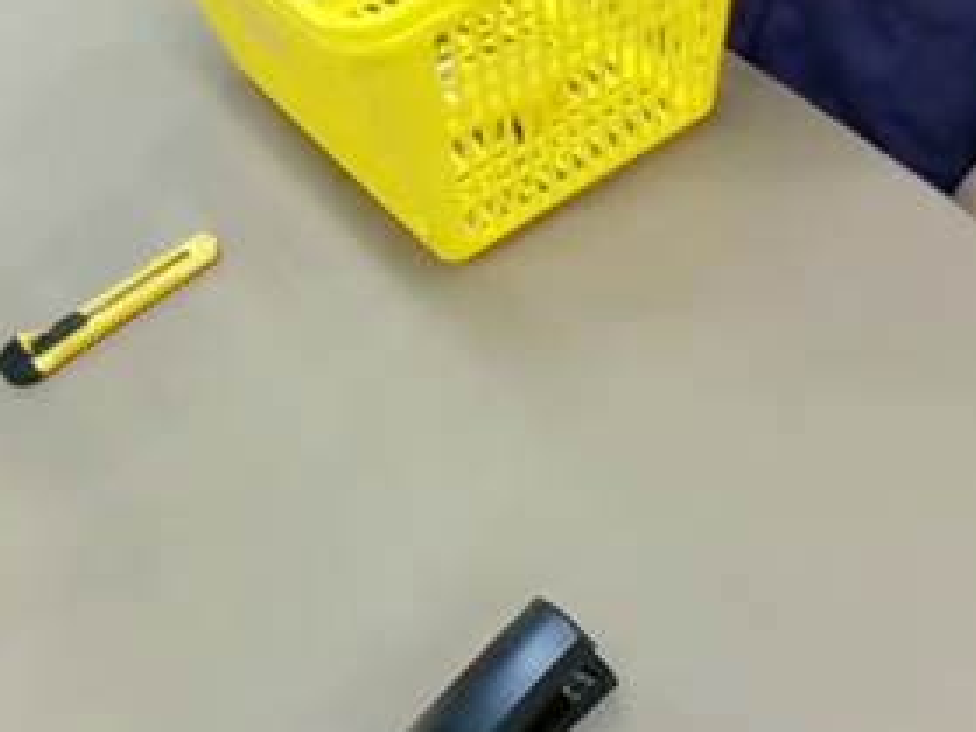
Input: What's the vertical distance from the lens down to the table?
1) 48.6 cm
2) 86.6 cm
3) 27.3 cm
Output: 1)
